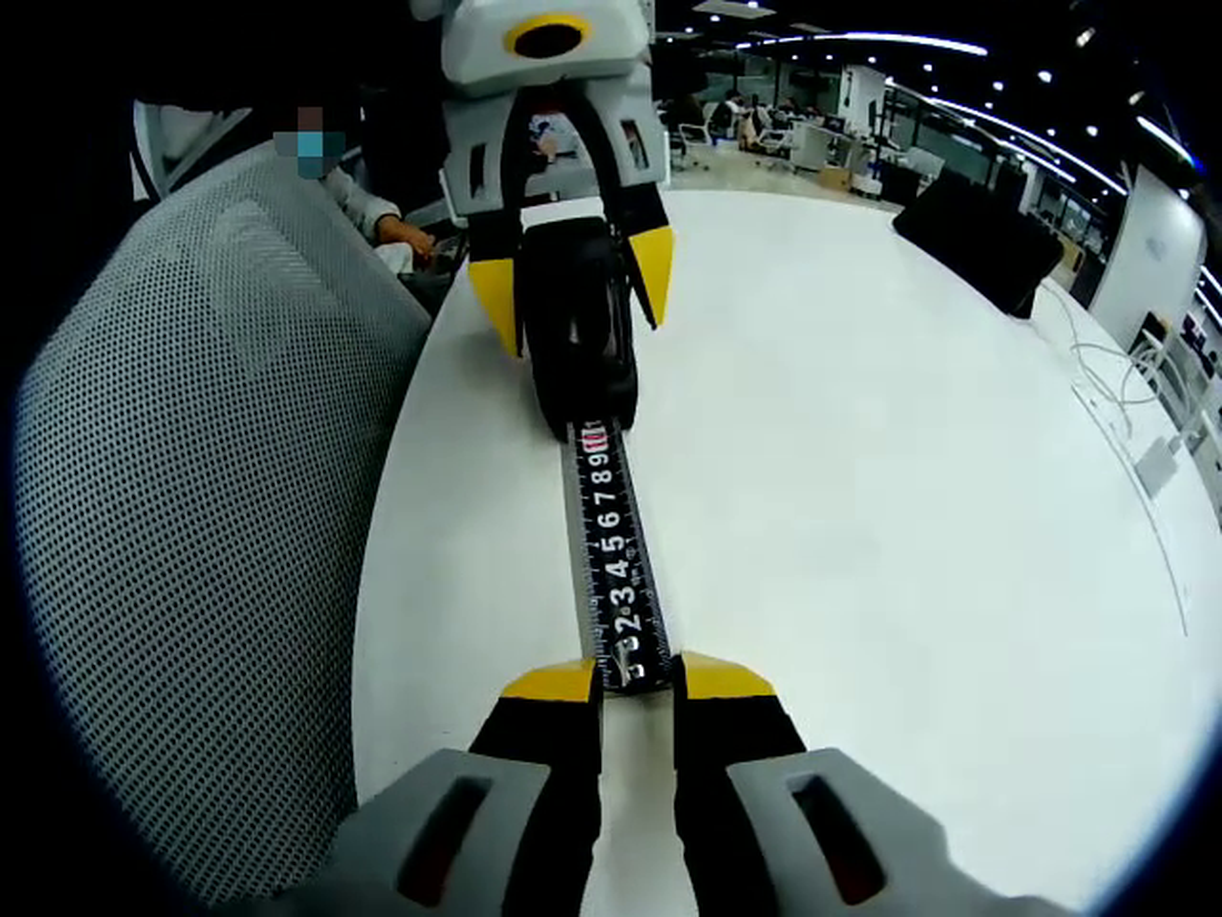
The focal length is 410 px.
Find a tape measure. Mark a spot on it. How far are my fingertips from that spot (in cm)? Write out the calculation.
Where the fingertips would meet: at (637, 654), depth: about 12.5 cm
Tape measure: at (621, 593), depth: about 13.3 cm
Forward = object depth - fingertip depth = 13.3 - 12.5 = 0.8 cm
Right of the fingertips: about -0.5 cm
Down from the fingertips: about -2.0 cm
Total distance = sqrt(forward^2 + right^2 + down^2) = sqrt(0.8^2 + (-0.5)^2 + (-2.0)^2) = 2.2 cm
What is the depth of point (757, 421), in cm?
19.0
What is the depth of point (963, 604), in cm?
12.4
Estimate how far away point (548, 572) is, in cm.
14.9
